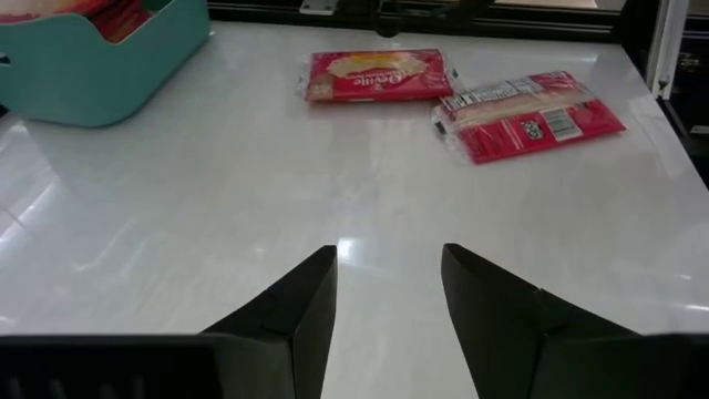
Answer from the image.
Depth-wise, which is further back, the surface at (495,368) or the surface at (342,62)? Use a full sentence.
Answer: Of the surface at (495,368) and the surface at (342,62), the camera is farther from the surface at (342,62).
Need depth of the surface at (420,258) from the camera. Round it. Tell me briefly.
Answer: The surface at (420,258) is at a depth of 28 cm.
In this picture, how far from the camera is the surface at (3,196)? Round it. Use a full sentence.
Answer: The camera sees the surface at (3,196) at a depth of 33 cm.
Tell me the distance from the viewpoint to the surface at (661,32). Round it. Use a full sentence.
Answer: The distance from the camera to the surface at (661,32) is 40 cm.
Is the surface at (513,257) more distant from the camera than 50 cm? Yes or no?
Answer: No.
Work out how far the surface at (630,166) is from the camera's viewpoint. Round it. Use a full sentence.
Answer: The photo places the surface at (630,166) at a depth of 33 cm.
In three-dimensional space, how far apart are the surface at (420,258) and the surface at (495,368)? Round it. Use a full sentence.
Answer: The real-world distance between the surface at (420,258) and the surface at (495,368) is approximately 21 cm.
Measure the straight-line distance from the surface at (513,257) to the surface at (630,166). Round it. Use a full sentence.
Answer: The distance of the surface at (513,257) from the surface at (630,166) is about 16 cm.
